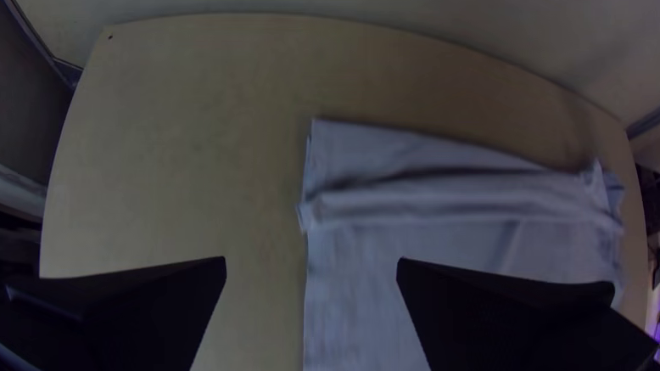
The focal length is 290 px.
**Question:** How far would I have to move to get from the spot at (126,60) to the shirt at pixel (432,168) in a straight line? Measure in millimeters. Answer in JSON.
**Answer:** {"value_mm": 386}

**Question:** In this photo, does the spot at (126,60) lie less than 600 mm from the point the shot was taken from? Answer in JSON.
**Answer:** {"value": true}

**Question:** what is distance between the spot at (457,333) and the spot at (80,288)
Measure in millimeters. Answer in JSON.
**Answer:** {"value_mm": 93}

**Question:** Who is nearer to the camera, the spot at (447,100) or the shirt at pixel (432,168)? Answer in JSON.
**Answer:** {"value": "shirt at pixel (432,168)"}

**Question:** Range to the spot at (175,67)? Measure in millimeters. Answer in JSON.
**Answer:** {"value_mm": 285}

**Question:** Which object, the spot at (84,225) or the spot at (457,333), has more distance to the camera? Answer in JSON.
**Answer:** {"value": "spot at (84,225)"}

